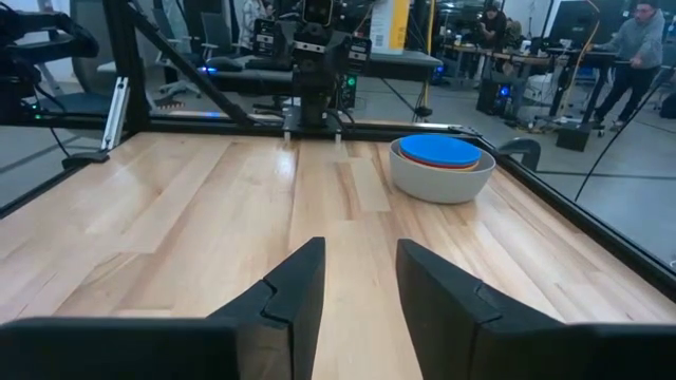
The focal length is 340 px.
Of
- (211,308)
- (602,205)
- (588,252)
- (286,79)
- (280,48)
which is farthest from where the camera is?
(602,205)

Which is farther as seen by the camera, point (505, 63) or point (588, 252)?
point (505, 63)

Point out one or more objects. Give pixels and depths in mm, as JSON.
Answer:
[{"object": "light blue bowl", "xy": [438, 148], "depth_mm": 520}]

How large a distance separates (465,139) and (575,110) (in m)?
4.739

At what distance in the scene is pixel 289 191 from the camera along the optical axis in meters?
0.507

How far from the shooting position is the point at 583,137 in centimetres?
370.5

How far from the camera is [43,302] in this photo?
11.55 inches

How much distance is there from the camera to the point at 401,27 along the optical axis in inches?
40.80

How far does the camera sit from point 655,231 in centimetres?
222.9

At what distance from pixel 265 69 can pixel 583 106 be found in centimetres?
478.4

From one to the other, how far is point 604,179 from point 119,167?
366.2 centimetres

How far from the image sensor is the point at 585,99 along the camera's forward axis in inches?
171.12

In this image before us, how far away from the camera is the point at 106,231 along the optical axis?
388mm

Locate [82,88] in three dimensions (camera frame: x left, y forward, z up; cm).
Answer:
(160.7, 217.4, 66.7)

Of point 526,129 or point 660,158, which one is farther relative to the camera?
point 526,129

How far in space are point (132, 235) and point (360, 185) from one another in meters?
0.317

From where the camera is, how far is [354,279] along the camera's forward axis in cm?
34.6

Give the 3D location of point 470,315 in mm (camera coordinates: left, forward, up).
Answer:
(-25, 62, -22)
